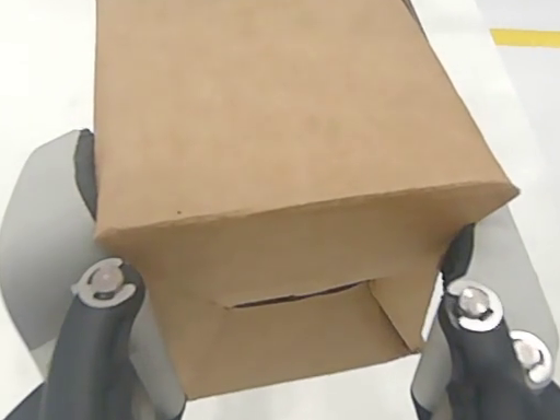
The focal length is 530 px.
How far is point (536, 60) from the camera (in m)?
1.60
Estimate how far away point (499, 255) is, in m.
0.10
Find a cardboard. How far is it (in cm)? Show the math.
Position in the image: (294, 160)
Opposite edges: (99, 193), (506, 179)
Span in pixels = √((506 − 99)² + (193 − 179)²) = 407 px
Physical span ≈ 7.6 cm
Depth = focal length × physical span ÷ span in pixels = 530 × 7.6 ÷ 407 = 9.9 cm
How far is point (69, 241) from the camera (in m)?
0.09
